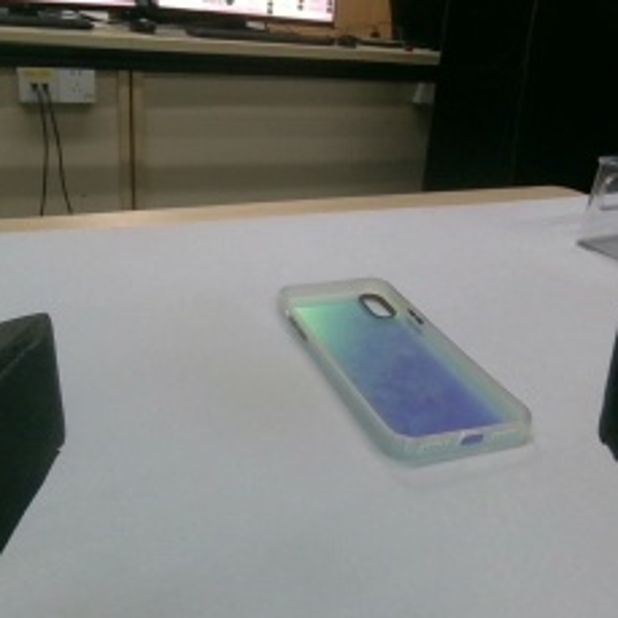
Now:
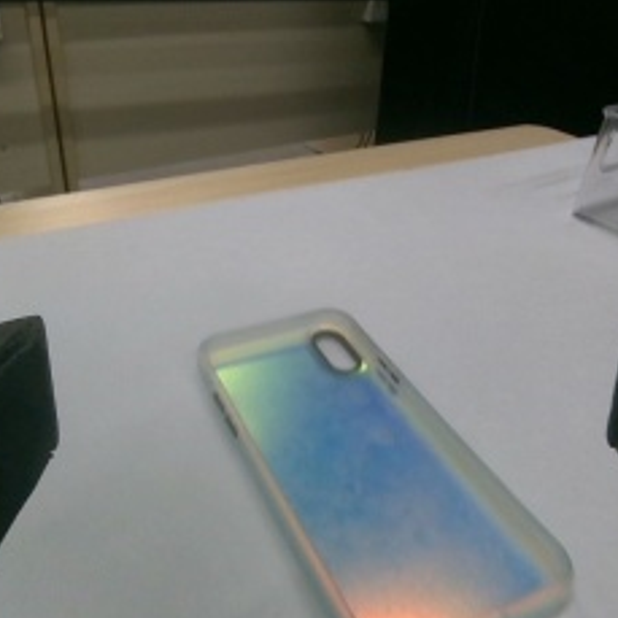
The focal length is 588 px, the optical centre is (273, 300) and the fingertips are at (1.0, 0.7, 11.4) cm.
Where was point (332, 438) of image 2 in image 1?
[372, 350]
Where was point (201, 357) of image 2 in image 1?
[280, 297]
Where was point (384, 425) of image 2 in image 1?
[409, 346]
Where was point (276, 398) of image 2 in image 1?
[333, 325]
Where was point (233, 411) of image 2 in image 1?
[304, 326]
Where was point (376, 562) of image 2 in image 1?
[399, 410]
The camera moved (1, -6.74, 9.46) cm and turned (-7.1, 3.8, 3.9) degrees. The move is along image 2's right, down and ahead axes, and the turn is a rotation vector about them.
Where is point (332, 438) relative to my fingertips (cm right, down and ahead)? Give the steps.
Match in image 1: (372, 350)
Lens distortion: small
Without the rotation = (372, 350) rotated by (7.1, -3.8, -3.9) degrees = (333, 271)
Shift in y = 271 - 438 = -167 px
Pixels from centre = 271 - 300 = -29 px
Depth = (focal length · move down - pixels from centre · move ahead) / shift = (588 · (-6.74) - (-29) · 9.46) / (-167) = (-3963.12 - (-274.34)) / (-167) = -3688.78 / (-167) = 22.1 cm
Right of the camera = (x - centre x) · depth / focal length = (332 - 273) · 22.1 / 588 = 2.2 cm
Down from the camera = (y - centre y) · depth / focal length = (438 - 300) · 22.1 / 588 = 5.2 cm
Offset = (right, down, depth) - fingertips = (2.2, 5.2, 22.1) - (1.0, 0.7, 11.4) = (1.2, 4.5, 10.7) cm
Would the fingertips close on that exact spot? no
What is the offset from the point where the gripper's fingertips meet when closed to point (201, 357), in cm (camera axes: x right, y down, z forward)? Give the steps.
Match in image 1: (280, 297)
Lens distortion: small
Without the rotation = (280, 297) rotated by (7.1, -3.8, -3.9) degrees = (238, 225)
Shift in y = 225 - 357 = -132 px
Pixels from centre = 225 - 300 = -75 px
Depth = (focal length · move down - pixels from centre · move ahead) / shift = (588 · (-6.74) - (-75) · 9.46) / (-132) = (-3963.12 - (-709.5)) / (-132) = -3253.62 / (-132) = 24.6 cm
Right of the camera = (x - centre x) · depth / focal length = (201 - 273) · 24.6 / 588 = -3.0 cm
Down from the camera = (y - centre y) · depth / focal length = (357 - 300) · 24.6 / 588 = 2.4 cm
Offset = (right, down, depth) - fingertips = (-3.0, 2.4, 24.6) - (1.0, 0.7, 11.4) = (-4.0, 1.7, 13.2) cm
Would the fingertips close on that exact spot? no
